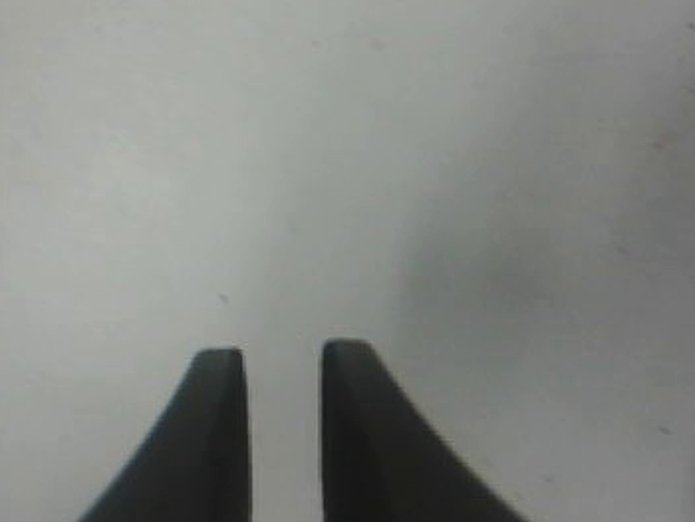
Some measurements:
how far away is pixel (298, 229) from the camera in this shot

~20.1 centimetres

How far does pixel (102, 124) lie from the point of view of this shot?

~19.8 centimetres

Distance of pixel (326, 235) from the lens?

~20.1 centimetres

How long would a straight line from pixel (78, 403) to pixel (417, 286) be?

~7.6 centimetres

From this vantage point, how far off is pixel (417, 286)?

~20.3 centimetres

